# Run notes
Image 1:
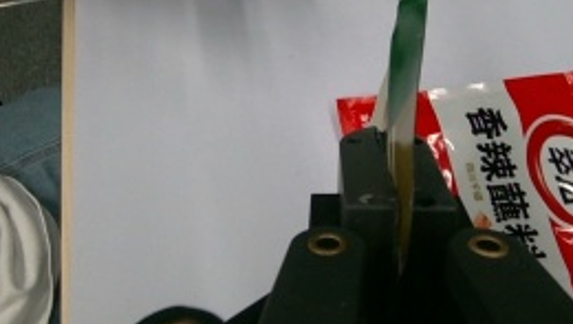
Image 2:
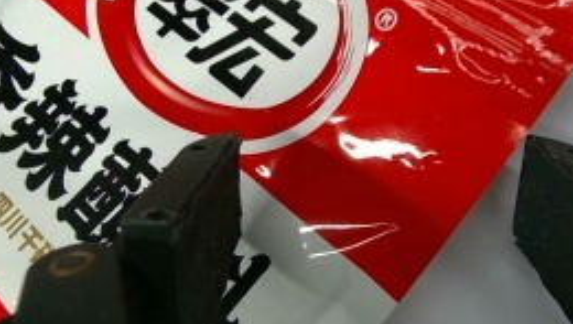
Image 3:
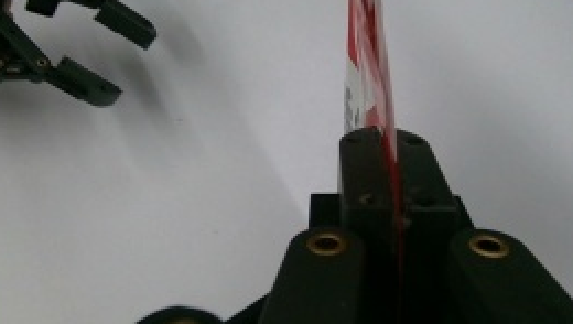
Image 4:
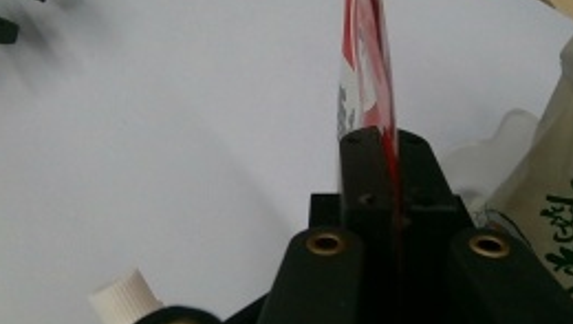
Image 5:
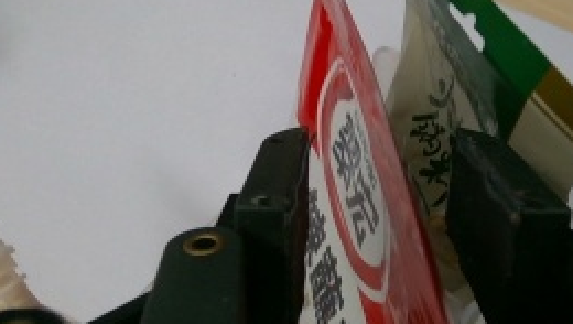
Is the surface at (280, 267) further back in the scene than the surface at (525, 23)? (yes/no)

no

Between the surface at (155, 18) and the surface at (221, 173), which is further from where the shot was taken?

surface at (155, 18)

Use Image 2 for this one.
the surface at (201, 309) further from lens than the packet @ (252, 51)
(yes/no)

no

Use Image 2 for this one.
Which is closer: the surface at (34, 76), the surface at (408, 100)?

surface at (408, 100)

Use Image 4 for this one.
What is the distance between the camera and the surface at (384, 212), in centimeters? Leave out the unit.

7.6

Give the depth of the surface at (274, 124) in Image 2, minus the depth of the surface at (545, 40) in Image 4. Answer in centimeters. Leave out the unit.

-25.0

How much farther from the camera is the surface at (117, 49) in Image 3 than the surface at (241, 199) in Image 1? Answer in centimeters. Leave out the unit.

8.7

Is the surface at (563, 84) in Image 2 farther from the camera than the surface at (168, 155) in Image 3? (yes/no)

no

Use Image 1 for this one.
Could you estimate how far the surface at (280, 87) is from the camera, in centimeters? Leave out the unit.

36.3

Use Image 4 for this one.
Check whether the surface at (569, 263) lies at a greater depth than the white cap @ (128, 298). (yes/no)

yes

